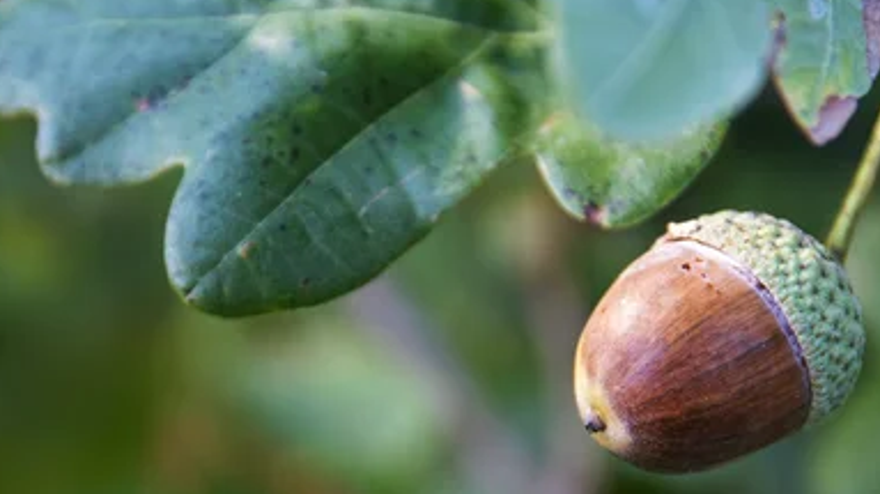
Q1. Compared to 0.03 meters, is the acorn seen at column 718, row 343 wider? Yes or no?
A1. No

Q2. What's the distance from my viewpoint to the acorn seen at column 718, row 343 (m)?
A2. 0.204 meters

